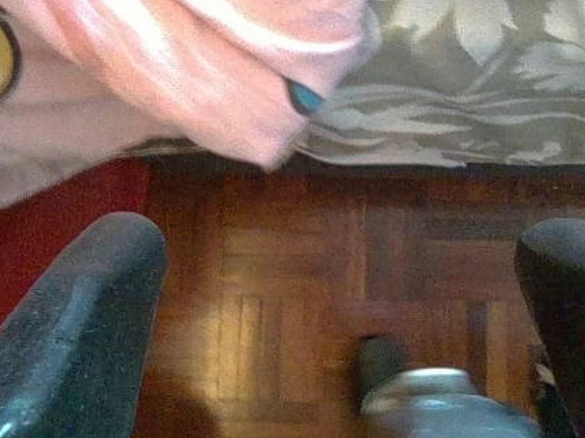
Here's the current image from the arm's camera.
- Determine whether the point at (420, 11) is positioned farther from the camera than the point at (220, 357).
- No.
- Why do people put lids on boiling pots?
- To keep heat in
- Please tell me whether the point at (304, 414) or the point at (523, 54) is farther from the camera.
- The point at (304, 414).
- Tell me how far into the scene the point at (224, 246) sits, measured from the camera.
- 27.4 in.
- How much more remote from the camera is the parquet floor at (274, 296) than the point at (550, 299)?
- 23.4 in.
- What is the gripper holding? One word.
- Nothing
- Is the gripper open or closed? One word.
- Open
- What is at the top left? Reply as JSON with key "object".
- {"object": "pink fabric"}
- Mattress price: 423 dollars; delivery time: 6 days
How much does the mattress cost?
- The mattress costs 423 dollars.
